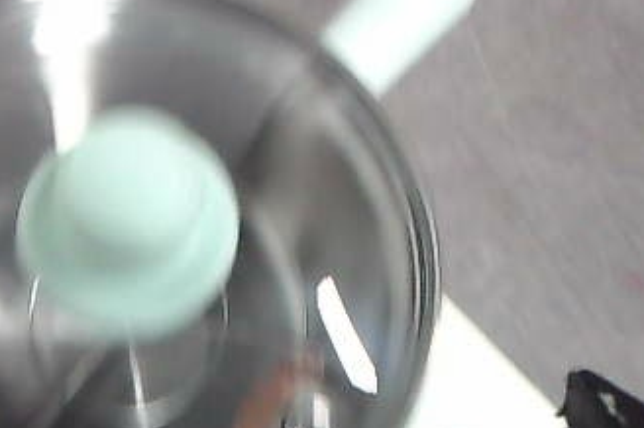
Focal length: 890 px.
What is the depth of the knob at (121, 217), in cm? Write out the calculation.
Actual span ≈ 4.8 cm
Edges: (55, 151), (209, 305)
Apparent span = √((209 - 55)² + (305 - 151)²) = 218 px
Distance from the camera = focal length · actual span / apparent span = 890 · 4.8 / 218 = 19.6 cm
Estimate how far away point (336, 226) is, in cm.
24.8
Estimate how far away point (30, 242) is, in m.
0.195
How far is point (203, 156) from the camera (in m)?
0.197
